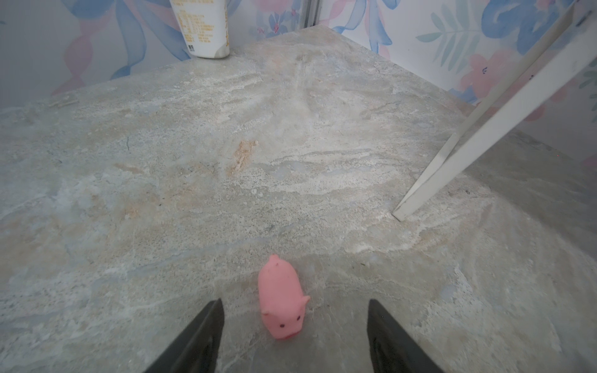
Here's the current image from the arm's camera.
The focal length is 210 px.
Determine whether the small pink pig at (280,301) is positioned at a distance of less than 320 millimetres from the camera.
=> Yes
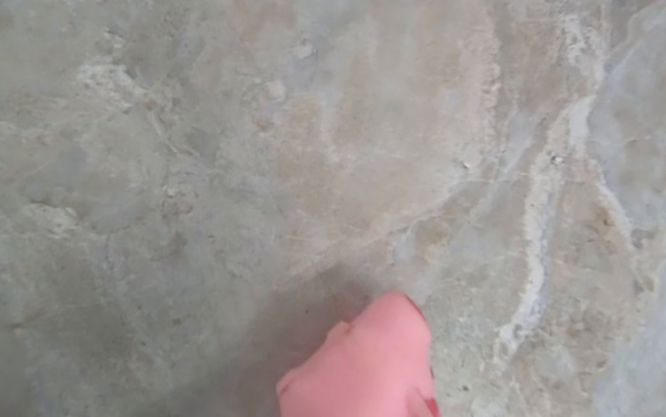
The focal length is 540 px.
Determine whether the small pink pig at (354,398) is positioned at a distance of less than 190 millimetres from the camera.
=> Yes
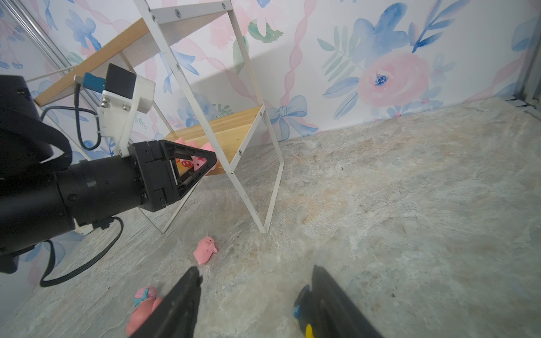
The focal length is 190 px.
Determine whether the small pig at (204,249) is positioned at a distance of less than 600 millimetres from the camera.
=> Yes
